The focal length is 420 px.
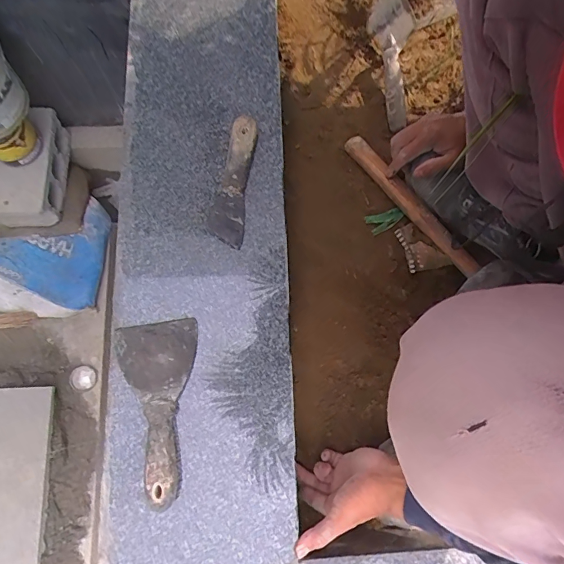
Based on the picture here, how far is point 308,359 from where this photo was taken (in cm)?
59.5

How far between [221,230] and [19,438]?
1.297 metres

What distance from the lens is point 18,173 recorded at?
4.819 feet

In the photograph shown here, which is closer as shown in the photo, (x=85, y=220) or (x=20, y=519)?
(x=20, y=519)

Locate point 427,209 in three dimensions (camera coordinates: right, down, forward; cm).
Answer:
(21.5, -10.7, 61.5)

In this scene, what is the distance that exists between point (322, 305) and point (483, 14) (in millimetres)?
393

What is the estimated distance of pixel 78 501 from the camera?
54.61 inches

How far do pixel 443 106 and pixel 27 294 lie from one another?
1504mm

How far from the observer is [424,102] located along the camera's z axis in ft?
2.257

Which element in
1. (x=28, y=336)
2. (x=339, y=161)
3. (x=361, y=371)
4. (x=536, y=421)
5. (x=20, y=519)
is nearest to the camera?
(x=536, y=421)

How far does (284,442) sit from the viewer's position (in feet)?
1.559

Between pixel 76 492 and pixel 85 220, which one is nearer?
pixel 76 492

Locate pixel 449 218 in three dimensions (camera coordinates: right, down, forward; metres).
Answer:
(0.246, -0.093, 0.612)

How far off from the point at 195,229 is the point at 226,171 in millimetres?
89

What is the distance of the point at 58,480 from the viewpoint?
136.1cm

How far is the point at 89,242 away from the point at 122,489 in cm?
129.9

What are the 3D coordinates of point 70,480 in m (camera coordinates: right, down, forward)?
(-0.701, 0.660, 1.383)

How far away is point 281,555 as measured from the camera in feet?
1.471

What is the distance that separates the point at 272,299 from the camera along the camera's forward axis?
1.672 ft

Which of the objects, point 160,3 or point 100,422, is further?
point 100,422

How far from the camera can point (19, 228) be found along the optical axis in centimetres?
156.6

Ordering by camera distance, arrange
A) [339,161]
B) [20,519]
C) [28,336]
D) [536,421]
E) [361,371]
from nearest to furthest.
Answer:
1. [536,421]
2. [361,371]
3. [339,161]
4. [20,519]
5. [28,336]

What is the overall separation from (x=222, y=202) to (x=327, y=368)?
0.270m
